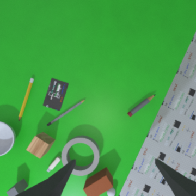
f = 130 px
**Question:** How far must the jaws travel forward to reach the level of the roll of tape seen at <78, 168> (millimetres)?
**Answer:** 243mm or so.

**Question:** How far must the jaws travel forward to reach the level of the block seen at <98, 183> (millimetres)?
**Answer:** 214mm or so.

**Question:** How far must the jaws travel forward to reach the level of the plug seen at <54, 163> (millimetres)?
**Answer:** 245mm or so.

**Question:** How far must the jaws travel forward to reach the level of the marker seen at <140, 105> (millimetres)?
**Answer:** 245mm or so.

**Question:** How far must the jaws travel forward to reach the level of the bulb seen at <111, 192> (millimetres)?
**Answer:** 236mm or so.

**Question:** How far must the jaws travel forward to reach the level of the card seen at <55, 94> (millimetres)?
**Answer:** 257mm or so.

